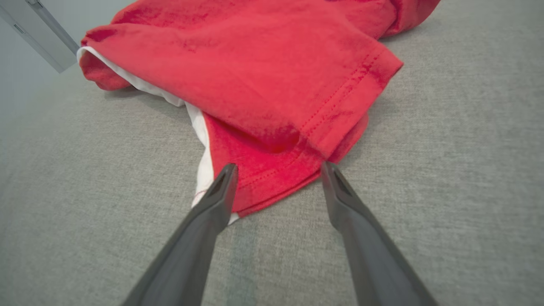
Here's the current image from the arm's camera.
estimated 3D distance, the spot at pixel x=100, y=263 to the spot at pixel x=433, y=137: 20.4 cm
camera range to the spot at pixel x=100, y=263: 12.2 cm
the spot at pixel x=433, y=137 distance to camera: 10.9 cm
